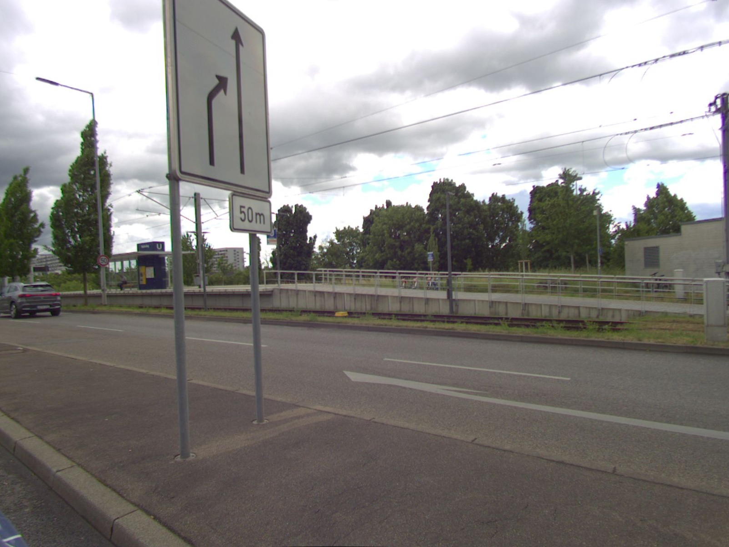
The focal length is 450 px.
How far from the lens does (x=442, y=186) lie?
46.5 metres

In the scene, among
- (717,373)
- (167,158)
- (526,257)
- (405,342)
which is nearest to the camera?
(167,158)

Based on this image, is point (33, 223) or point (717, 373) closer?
point (717, 373)

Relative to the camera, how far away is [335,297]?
70.7 ft

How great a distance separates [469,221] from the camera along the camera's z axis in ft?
143

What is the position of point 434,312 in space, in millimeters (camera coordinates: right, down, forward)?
(2840, 1516, 18707)

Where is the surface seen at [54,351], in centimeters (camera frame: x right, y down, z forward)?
(-690, 169, 972)

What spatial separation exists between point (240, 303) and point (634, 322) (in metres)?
18.9

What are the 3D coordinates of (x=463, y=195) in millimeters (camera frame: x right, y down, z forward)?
(9818, -7577, 46311)

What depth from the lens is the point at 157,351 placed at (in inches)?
374

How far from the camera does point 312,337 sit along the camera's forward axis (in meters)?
11.3

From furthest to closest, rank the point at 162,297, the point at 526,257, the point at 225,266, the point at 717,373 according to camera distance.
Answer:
1. the point at 225,266
2. the point at 526,257
3. the point at 162,297
4. the point at 717,373

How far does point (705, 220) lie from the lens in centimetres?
2558

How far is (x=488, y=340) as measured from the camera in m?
10.3

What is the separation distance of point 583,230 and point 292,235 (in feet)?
124

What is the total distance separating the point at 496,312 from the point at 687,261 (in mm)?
16585

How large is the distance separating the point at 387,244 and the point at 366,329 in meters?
31.4

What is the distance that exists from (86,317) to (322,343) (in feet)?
48.6

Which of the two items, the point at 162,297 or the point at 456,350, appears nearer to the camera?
the point at 456,350

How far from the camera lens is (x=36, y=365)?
23.3 feet

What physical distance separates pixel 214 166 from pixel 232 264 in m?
48.7

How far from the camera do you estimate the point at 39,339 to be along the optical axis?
11.8 m
